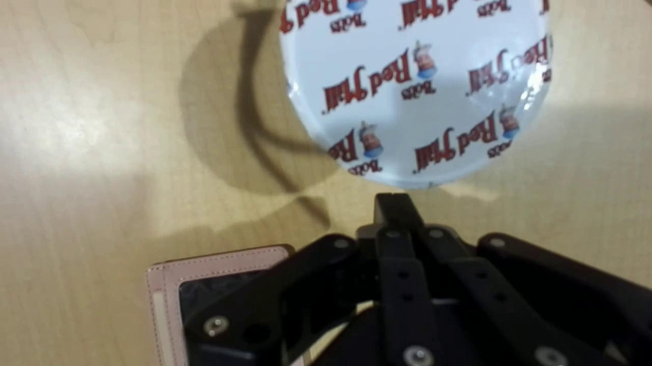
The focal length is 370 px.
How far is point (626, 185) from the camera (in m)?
0.23
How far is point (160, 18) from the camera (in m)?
0.20
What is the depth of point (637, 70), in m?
0.22
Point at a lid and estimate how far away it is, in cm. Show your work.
Position in the image: (417, 74)
Endpoints: (289, 94), (545, 94)
Size in the image = 545 - 289 = 256 px
Physical size: about 8.8 cm
Distance = focal length * physical size / size in the image = 370 * 8.8 / 256 = 12.7 cm
